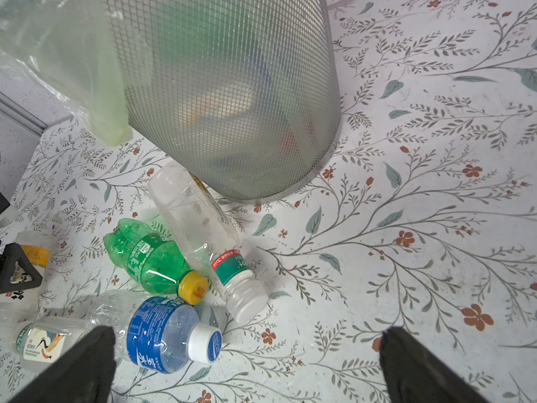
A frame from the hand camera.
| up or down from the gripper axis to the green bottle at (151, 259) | Down |
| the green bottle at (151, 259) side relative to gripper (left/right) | Left |
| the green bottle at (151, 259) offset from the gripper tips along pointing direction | 0.188 meters |
